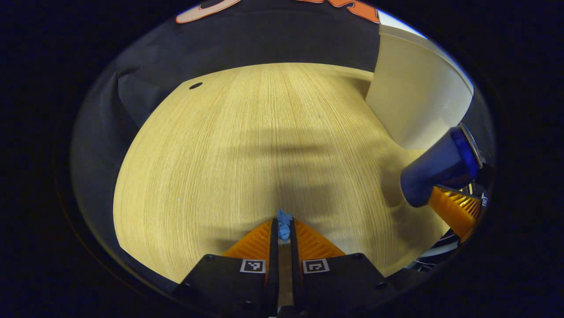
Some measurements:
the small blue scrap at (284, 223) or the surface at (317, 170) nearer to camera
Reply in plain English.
The small blue scrap at (284, 223), by the look of it.
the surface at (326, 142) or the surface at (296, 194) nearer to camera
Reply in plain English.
The surface at (296, 194), by the look of it.
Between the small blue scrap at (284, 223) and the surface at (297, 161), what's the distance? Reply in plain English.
Approximately 8.1 cm.
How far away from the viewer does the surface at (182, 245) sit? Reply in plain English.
The depth is 10.9 cm.
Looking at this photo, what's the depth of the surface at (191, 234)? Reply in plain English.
11.9 cm or so.
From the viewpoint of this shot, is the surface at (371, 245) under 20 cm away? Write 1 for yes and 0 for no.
1
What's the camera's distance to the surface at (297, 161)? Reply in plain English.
16.5 cm, roughly.
